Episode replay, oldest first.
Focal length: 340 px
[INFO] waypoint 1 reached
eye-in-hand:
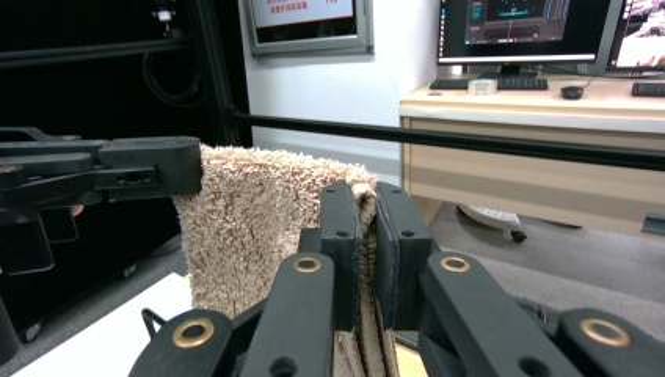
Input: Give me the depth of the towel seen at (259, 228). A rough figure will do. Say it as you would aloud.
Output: sixteen centimetres
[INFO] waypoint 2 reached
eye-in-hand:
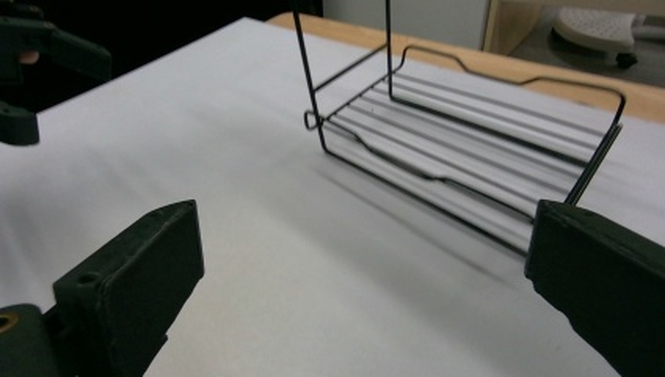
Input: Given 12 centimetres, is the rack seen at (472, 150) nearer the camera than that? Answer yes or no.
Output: no
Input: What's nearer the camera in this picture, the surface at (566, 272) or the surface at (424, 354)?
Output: the surface at (566, 272)
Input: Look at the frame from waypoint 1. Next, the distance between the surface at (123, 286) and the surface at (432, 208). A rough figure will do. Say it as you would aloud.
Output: one hundred fifty-nine centimetres
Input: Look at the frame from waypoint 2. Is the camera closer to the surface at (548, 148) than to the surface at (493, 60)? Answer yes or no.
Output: yes
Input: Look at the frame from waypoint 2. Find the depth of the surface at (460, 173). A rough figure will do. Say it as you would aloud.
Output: twenty-nine centimetres
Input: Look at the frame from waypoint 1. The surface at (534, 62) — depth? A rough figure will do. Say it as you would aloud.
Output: one hundred thirty-nine centimetres
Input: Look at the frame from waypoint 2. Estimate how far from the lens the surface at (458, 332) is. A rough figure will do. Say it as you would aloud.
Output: twenty centimetres
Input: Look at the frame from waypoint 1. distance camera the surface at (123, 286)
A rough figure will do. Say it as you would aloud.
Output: one hundred sixty centimetres
